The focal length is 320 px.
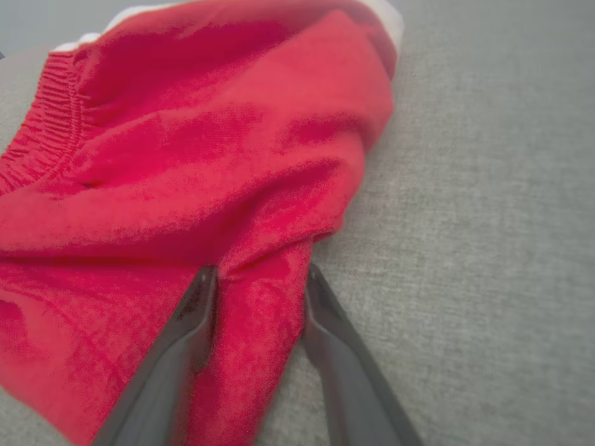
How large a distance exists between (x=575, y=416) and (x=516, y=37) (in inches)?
5.78

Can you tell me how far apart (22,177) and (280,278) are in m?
0.12

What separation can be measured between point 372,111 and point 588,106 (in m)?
0.08

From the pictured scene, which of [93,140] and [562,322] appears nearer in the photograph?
[562,322]

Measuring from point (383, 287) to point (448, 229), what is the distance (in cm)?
2.6

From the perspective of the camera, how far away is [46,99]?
4.79 inches

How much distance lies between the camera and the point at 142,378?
6.5 cm

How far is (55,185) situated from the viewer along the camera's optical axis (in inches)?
4.39

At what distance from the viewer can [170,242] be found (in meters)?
0.10

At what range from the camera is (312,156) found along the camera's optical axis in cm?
9.2

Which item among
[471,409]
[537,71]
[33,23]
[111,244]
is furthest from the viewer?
[33,23]

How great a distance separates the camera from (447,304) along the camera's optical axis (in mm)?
88

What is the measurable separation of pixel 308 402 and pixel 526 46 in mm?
163

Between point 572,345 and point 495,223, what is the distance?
34 millimetres

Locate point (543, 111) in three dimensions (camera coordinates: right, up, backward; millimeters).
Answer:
(85, 39, -120)

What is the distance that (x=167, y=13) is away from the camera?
0.10 meters

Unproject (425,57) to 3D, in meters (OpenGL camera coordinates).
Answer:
(0.057, 0.074, -0.151)

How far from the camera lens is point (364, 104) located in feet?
0.33

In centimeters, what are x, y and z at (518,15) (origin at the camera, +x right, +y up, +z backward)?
(10.1, 9.5, -15.4)

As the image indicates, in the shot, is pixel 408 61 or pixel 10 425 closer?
pixel 10 425

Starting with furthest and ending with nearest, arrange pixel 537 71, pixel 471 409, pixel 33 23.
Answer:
1. pixel 33 23
2. pixel 537 71
3. pixel 471 409

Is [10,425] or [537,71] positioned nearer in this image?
[10,425]

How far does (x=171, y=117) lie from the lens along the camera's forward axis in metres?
0.10
